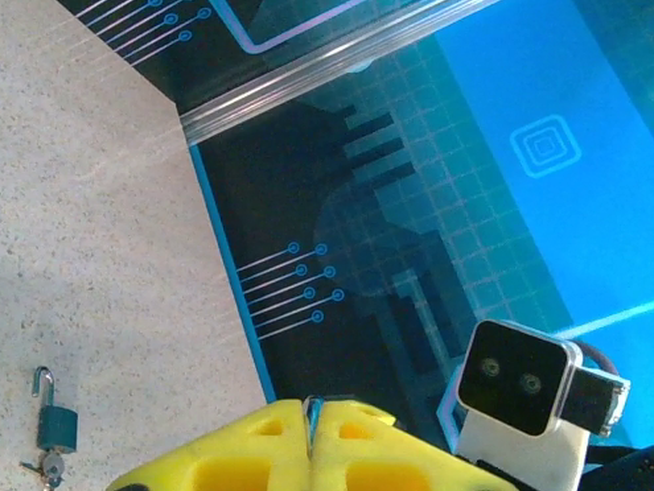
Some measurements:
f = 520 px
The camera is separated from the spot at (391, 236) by 752 mm.
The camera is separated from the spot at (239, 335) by 677 mm.
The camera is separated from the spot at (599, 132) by 709 mm.
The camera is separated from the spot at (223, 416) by 546 mm.
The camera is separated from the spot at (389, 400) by 709 mm.
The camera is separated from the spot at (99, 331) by 398 mm.
